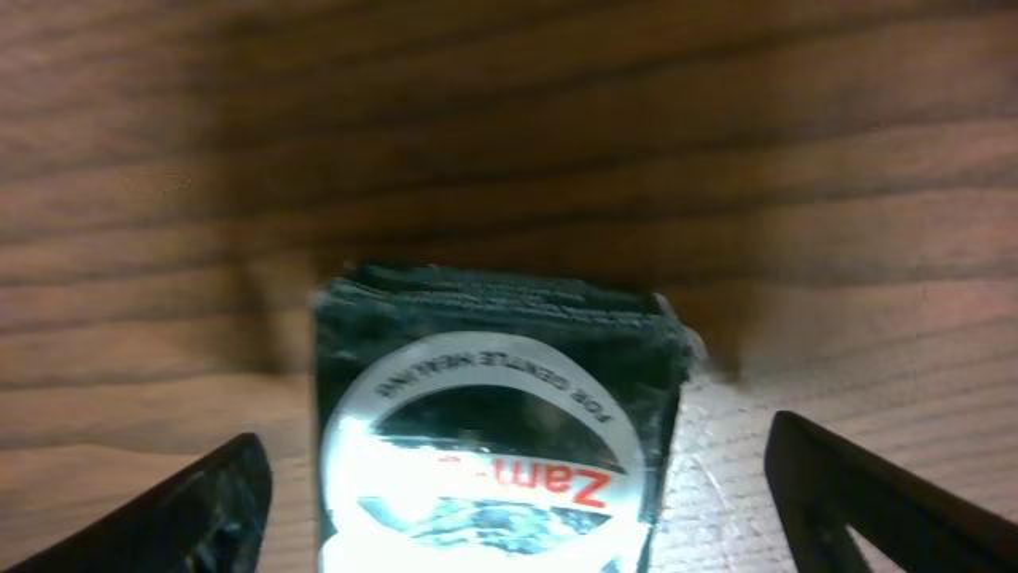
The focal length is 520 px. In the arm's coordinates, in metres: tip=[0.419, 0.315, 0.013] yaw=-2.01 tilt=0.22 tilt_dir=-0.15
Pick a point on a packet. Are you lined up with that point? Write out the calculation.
Packet: pixel (500, 379)
Going straight down, the gripper lands at: (503, 474)
Error right in the picture ≈ 0.000 m
Error up in the picture ≈ 0.021 m
Picture right, in the arm's axes = (cos(yaw), sin(yaw)) = (cos(-2.01), sin(-2.01)) = (-0.425, -0.905)
Picture up, in the arm's axes = (-sin(yaw), cos(yaw)) = (0.905, -0.425)
Move = error right · picture right + error up · picture up = 0.000 · (-0.425, -0.905) + 0.021 · (0.905, -0.425) = (0.019, -0.009) m
Goal = tip + move = (0.419, 0.315) + (0.019, -0.009) = (0.438, 0.306) m
Distance to move = √(0.019² + (-0.009)²) = 0.021 m
Lined up (within 0.02 m)? 0.021 ≥ 0.02, so no
